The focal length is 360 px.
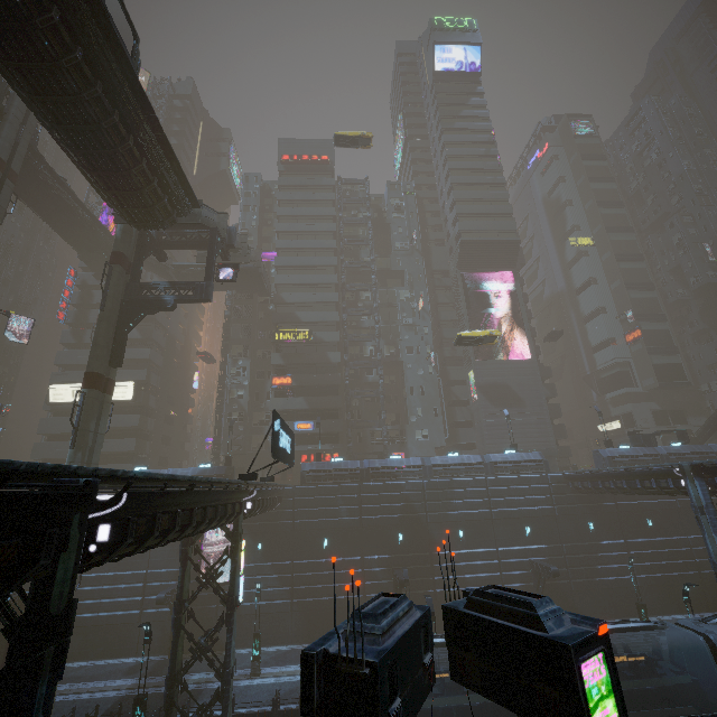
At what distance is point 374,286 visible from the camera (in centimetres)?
5325

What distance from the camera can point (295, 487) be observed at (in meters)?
32.6

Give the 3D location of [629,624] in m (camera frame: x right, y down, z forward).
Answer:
(12.19, 11.99, 16.16)

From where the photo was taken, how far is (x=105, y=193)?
2058 cm

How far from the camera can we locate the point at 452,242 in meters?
57.0

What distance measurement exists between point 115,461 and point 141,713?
3380 cm

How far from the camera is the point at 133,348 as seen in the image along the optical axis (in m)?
48.3

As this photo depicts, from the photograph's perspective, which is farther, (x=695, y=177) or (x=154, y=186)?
(x=695, y=177)

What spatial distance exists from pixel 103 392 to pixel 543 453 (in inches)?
1863

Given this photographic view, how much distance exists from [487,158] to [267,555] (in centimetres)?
6442

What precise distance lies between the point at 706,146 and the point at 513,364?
67.8 meters

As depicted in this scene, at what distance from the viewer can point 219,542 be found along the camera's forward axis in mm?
30969

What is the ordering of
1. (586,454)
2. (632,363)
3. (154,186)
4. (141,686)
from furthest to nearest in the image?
1. (586,454)
2. (632,363)
3. (141,686)
4. (154,186)

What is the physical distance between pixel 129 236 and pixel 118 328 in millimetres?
7315

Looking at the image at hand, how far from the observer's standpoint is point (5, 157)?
28.5 m

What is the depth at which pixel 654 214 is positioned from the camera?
73500mm

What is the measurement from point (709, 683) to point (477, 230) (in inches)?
2010

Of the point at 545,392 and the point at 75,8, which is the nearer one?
the point at 75,8

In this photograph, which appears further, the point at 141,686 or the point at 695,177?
the point at 695,177

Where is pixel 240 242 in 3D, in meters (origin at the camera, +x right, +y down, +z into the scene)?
(-12.31, -12.08, 37.34)

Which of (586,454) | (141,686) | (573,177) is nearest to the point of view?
(141,686)

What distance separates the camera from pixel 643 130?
77125 mm

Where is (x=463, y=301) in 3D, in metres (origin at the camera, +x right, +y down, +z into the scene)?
(15.46, -8.35, 52.91)
